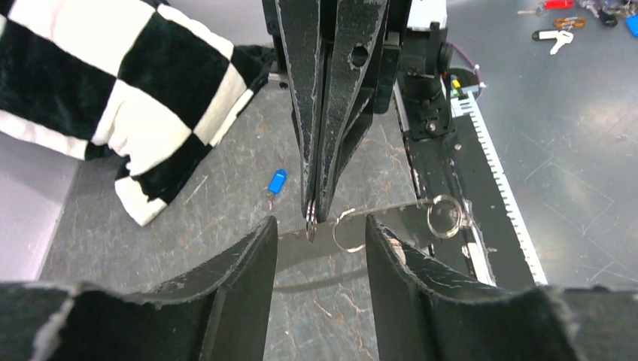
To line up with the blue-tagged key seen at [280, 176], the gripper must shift left.
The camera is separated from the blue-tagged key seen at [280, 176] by fifty-seven centimetres.
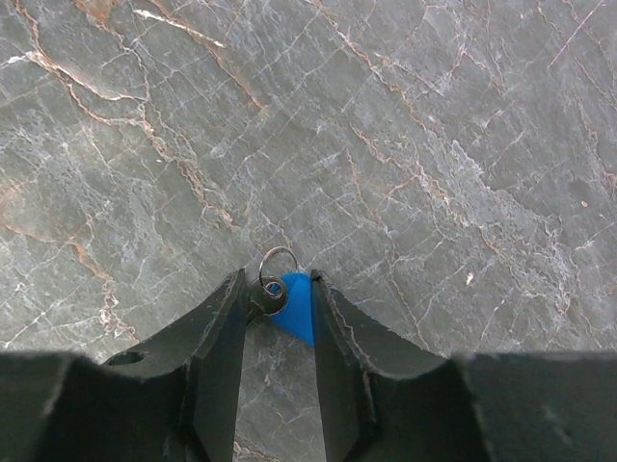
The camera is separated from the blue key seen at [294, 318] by sixteen centimetres.
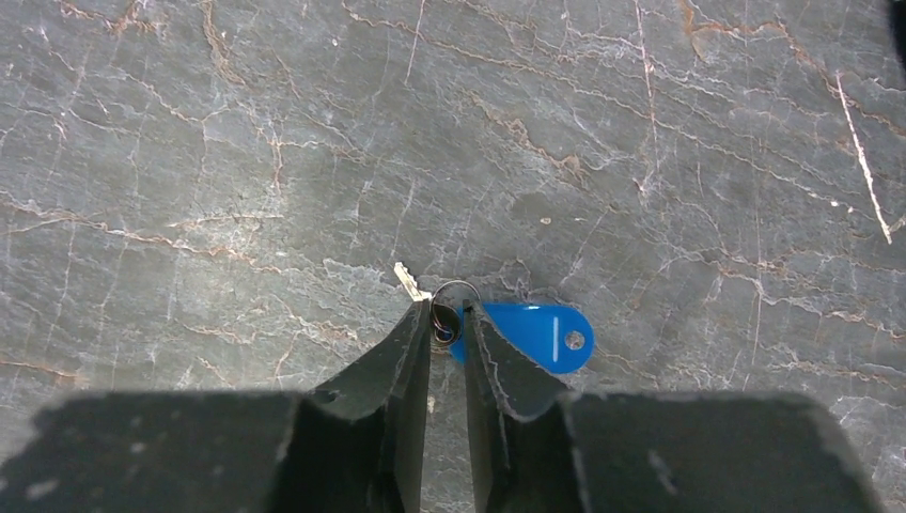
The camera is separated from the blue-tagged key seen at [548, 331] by sixteen centimetres.
